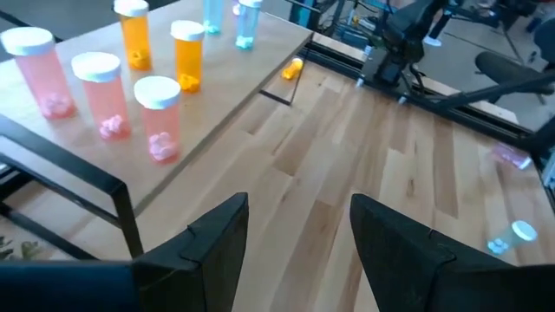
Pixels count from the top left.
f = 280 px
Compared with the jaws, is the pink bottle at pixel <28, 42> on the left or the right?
left

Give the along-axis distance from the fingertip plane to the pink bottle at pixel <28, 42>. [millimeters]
97

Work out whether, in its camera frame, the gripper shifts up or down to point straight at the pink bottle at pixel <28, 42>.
up

